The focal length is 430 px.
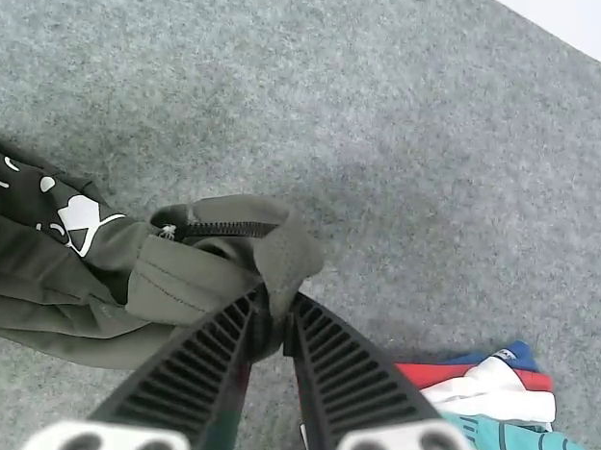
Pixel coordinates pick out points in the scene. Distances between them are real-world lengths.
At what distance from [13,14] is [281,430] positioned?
33.5 cm

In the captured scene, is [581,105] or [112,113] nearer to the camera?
[112,113]

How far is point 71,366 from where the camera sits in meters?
0.278

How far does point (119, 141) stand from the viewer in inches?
11.70

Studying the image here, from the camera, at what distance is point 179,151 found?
1.005 feet

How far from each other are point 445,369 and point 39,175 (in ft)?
0.967

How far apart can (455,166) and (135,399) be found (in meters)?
0.330

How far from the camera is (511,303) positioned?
0.362 m

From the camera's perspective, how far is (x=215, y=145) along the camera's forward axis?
0.313 metres

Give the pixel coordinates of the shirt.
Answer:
(213, 255)

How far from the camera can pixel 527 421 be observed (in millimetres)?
300

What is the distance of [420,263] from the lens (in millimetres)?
345

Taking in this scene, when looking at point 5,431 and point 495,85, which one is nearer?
point 5,431

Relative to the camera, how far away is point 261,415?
304 mm

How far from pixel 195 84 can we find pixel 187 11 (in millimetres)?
54

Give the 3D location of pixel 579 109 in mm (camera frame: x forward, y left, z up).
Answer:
(400, -259, 108)

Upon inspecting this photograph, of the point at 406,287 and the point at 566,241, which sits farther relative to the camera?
the point at 566,241

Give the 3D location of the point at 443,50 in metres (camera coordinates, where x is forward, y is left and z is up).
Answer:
(0.369, -0.121, 0.148)
